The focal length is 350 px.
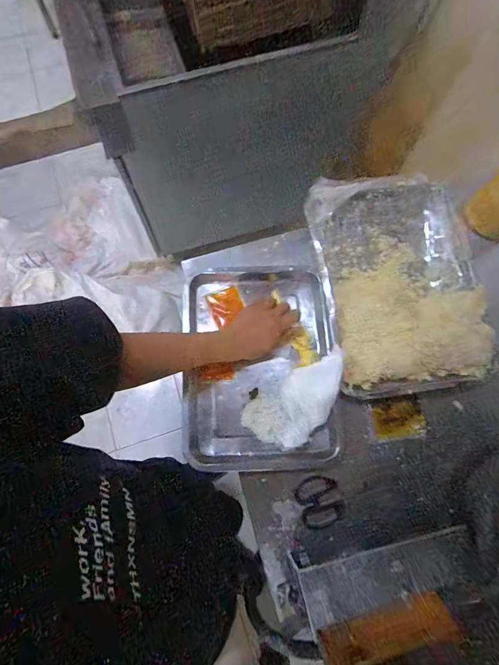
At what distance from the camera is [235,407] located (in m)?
0.61

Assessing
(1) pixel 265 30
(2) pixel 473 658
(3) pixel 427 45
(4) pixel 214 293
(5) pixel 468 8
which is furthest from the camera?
(3) pixel 427 45

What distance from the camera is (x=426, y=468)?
0.56 metres

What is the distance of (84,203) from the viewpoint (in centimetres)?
159.3

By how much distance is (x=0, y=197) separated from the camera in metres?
1.63

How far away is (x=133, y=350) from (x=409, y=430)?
467 mm

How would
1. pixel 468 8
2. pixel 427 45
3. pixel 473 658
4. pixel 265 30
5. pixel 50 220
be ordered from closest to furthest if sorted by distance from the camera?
1. pixel 473 658
2. pixel 265 30
3. pixel 468 8
4. pixel 427 45
5. pixel 50 220

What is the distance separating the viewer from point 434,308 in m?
0.63

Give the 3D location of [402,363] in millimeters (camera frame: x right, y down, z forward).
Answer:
(249, 51, 593)

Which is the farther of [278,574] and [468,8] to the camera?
[468,8]

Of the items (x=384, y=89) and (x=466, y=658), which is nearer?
(x=466, y=658)

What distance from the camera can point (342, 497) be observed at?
1.898ft

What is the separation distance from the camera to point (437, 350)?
59.5cm

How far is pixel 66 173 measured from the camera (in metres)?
1.65

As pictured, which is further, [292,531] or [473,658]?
[292,531]

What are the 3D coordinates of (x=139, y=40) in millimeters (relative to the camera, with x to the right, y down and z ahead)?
(-272, -724, 846)

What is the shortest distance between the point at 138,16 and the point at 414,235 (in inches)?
31.60

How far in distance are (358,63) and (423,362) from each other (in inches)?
36.47

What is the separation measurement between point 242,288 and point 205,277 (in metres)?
0.07

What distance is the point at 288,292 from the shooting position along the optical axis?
66.4cm

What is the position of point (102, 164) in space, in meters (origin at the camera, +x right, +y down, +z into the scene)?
(-0.684, -0.781, 1.587)

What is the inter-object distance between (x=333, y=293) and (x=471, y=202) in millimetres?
355

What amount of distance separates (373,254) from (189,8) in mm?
690
